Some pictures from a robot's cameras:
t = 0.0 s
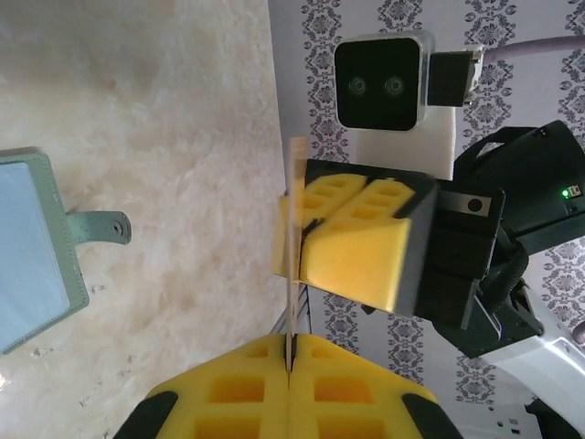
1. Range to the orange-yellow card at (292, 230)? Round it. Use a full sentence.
The orange-yellow card at (292, 230) appears at a camera distance of 10 cm.
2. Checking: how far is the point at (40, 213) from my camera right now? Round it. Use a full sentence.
The point at (40, 213) is at a depth of 22 cm.
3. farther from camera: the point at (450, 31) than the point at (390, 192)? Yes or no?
Yes
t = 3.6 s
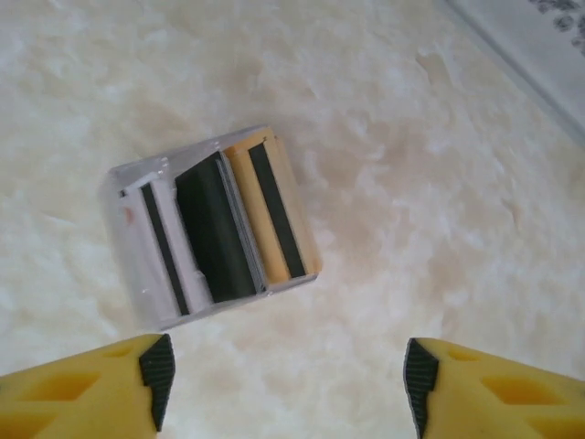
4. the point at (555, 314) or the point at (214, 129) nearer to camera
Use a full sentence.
Between the point at (555, 314) and the point at (214, 129), the one that comes first in depth is the point at (214, 129).
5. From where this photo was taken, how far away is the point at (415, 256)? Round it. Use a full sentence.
The point at (415, 256) has a depth from the camera of 31 cm.
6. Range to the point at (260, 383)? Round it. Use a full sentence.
By my estimate, the point at (260, 383) is 27 cm from the camera.
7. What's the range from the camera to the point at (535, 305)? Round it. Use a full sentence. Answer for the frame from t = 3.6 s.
The distance between the lens and the point at (535, 305) is 33 cm.
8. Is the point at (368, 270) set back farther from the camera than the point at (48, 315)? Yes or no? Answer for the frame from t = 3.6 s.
Yes
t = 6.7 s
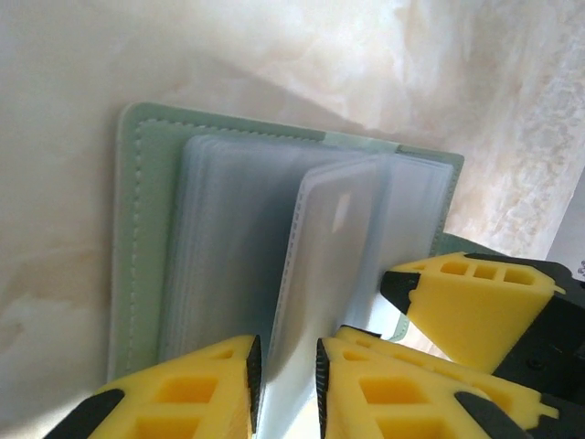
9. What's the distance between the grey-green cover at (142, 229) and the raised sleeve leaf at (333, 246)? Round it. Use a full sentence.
The grey-green cover at (142, 229) and the raised sleeve leaf at (333, 246) sit about 6 cm from each other.
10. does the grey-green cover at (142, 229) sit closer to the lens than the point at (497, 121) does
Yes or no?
Yes
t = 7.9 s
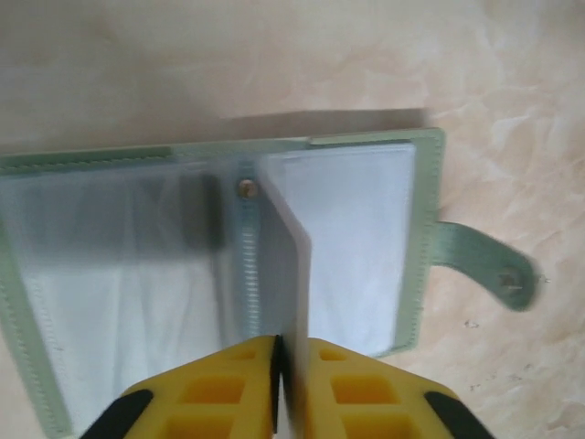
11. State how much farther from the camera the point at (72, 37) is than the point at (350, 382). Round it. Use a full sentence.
The depth of the point at (72, 37) exceeds that of the point at (350, 382) by 3 cm.
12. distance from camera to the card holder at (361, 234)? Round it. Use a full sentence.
The distance from the camera to the card holder at (361, 234) is 14 cm.
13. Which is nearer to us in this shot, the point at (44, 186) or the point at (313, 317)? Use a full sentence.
Of the point at (44, 186) and the point at (313, 317), nearest the camera position is the point at (44, 186).
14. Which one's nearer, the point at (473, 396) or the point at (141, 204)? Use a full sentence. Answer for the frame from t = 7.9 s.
Of the two, the point at (473, 396) and the point at (141, 204), the one nearest the camera is the point at (141, 204).
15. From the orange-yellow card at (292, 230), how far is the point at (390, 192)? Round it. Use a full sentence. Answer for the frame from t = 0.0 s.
The orange-yellow card at (292, 230) and the point at (390, 192) are 6 cm apart.
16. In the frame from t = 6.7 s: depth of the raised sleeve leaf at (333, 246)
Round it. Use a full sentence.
The camera is separated from the raised sleeve leaf at (333, 246) by 11 cm.
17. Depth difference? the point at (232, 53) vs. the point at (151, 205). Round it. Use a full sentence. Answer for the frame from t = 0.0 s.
From the viewpoint, the point at (232, 53) is farther than the point at (151, 205) by approximately 15 cm.
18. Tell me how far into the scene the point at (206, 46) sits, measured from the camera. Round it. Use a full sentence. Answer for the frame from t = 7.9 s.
Measured from the camera, the point at (206, 46) is 11 cm away.
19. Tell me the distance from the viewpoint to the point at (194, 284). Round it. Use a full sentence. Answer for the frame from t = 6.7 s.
The point at (194, 284) is at a depth of 8 cm.
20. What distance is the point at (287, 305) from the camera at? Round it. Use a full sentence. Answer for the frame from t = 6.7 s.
The distance between the lens and the point at (287, 305) is 10 cm.
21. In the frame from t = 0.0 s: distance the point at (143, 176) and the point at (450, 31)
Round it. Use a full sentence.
The estimated distance from the point at (450, 31) to the point at (143, 176) is 53 cm.
